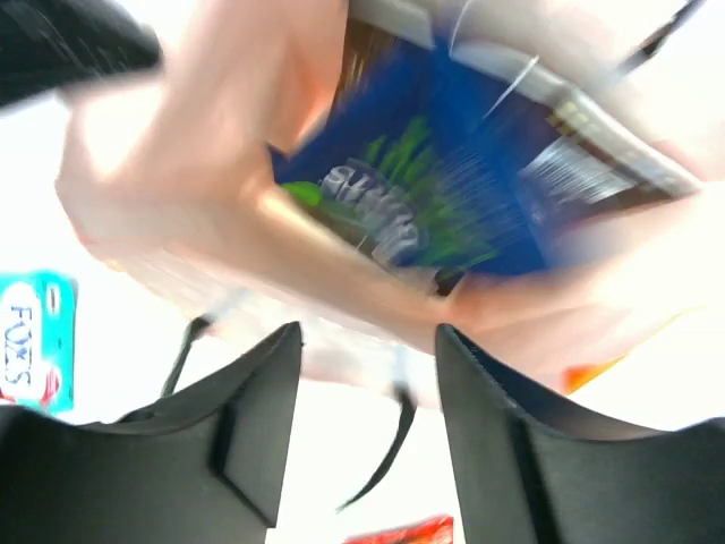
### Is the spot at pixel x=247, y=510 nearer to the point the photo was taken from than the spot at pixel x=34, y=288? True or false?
True.

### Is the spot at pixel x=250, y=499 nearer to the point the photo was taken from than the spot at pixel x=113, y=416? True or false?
True.

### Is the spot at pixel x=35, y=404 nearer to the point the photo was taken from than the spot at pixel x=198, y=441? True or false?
False.

